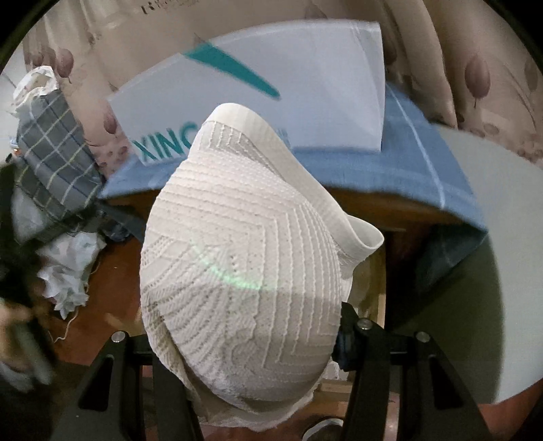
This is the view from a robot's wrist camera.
The surface at 155,132 lies at roughly twenty centimetres from the camera.
Relative to the camera, the surface at 405,87 sits at a depth of twenty-eight centimetres.
The distance between the lens and the surface at 398,126 is eighteen centimetres.
Depth-wise, of the surface at 205,92 and the surface at 262,342, the nearer is the surface at 262,342.
Given the surface at 364,112 and the surface at 332,261, the farther one from the lens is the surface at 364,112.
The Euclidean distance from the surface at 405,87 to the surface at 364,112 measures thirty-one centimetres.
